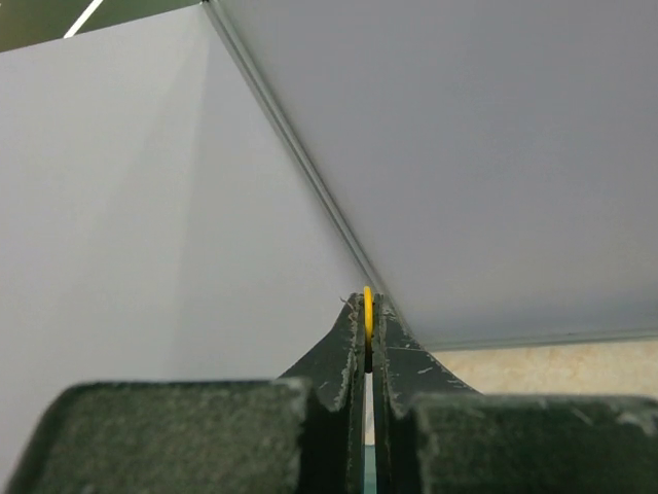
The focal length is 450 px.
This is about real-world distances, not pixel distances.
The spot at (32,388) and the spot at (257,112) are 0.655 m apart.
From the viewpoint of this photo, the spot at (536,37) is 0.683 m away.
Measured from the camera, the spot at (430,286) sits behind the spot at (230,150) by 0.168 m.
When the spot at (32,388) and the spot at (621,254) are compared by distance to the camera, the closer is the spot at (32,388).
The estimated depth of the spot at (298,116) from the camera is 0.998 m.
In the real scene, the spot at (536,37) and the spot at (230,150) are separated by 0.597 m, point to point.
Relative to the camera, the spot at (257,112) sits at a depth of 0.993 m.
